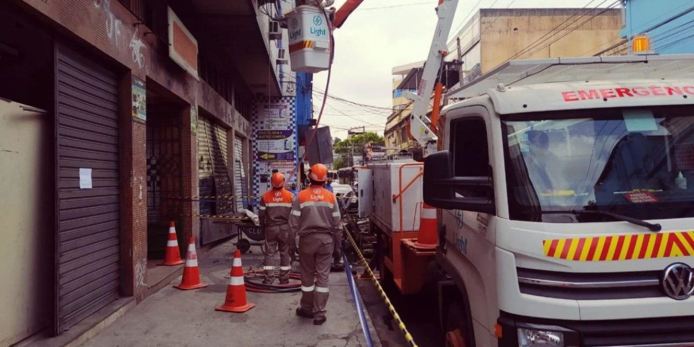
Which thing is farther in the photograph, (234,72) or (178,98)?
(234,72)

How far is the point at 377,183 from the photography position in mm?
8609

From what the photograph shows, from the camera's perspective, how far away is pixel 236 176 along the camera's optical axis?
1566cm

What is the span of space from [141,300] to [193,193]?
310 centimetres

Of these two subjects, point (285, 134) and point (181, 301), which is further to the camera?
point (285, 134)

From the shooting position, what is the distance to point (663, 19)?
2073 cm

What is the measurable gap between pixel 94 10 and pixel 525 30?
32.7m

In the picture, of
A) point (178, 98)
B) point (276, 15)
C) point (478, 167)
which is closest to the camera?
point (478, 167)

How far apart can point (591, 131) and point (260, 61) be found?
1178 centimetres

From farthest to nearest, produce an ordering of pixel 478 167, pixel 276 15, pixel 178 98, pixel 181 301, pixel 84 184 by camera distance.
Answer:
pixel 276 15 → pixel 178 98 → pixel 181 301 → pixel 84 184 → pixel 478 167

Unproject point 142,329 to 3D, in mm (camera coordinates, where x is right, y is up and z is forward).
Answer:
(-2386, -1818, 5820)

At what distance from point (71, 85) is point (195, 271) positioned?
11.8 feet

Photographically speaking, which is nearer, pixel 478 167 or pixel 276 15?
pixel 478 167

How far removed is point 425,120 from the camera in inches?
418

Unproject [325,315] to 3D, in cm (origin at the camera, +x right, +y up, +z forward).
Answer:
(-28, -187, 659)

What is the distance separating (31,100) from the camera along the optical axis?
5.21 meters

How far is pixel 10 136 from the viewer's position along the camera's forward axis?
15.0 ft

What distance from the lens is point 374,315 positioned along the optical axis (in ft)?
24.4

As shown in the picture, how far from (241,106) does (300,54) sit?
404 inches

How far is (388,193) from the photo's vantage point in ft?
24.6

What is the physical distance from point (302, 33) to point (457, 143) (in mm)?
4605

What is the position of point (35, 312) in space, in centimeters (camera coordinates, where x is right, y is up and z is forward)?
(-309, -138, 496)

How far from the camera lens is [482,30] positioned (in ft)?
109
